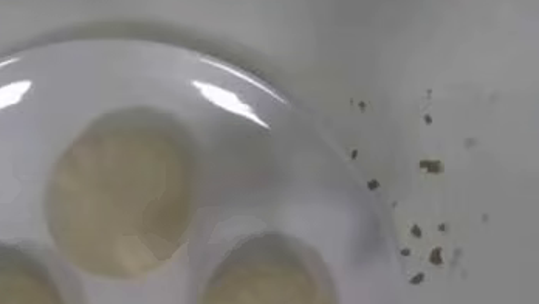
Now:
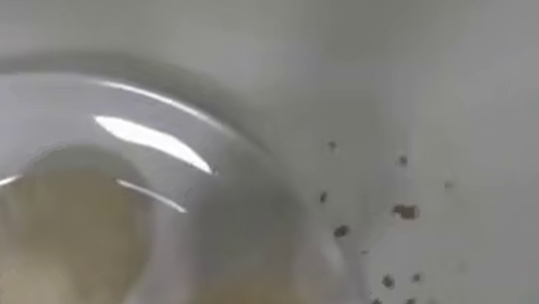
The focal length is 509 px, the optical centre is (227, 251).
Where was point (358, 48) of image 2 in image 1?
out of view
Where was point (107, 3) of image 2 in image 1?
out of view
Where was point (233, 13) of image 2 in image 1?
out of view
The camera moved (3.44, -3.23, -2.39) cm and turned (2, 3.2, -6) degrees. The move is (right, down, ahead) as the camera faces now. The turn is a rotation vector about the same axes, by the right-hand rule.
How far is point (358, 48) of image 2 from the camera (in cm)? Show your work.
In image 1: out of view, so can't triangulate
Depth by eye ≈ 34.1 cm
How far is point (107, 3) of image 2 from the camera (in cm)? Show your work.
In image 1: out of view, so can't triangulate
Depth by eye ≈ 31.3 cm
